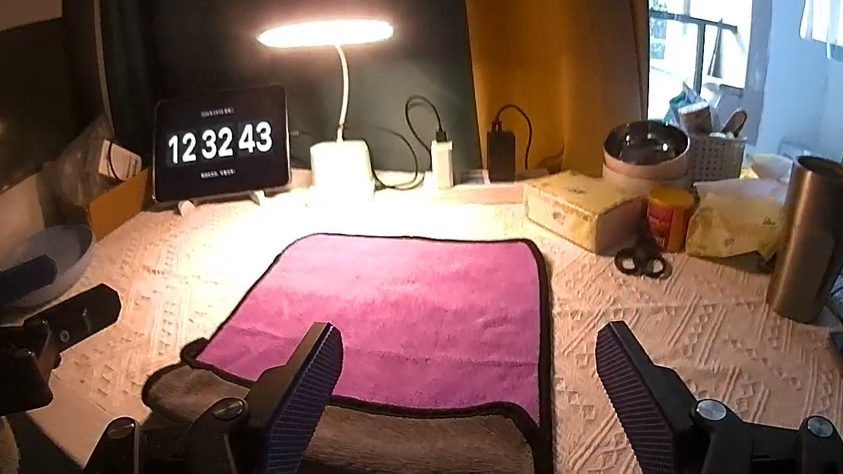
[request] Give an estimate of the overall length of the tissue box seen at (598, 216).
[A] 5.9 inches [B] 3.5 inches [C] 10.0 inches [D] 2.1 inches
[reply] A
[request] Tell me the distance between the camera and the metal cylinder.
[A] 10.8 inches [B] 6.1 inches
[reply] A
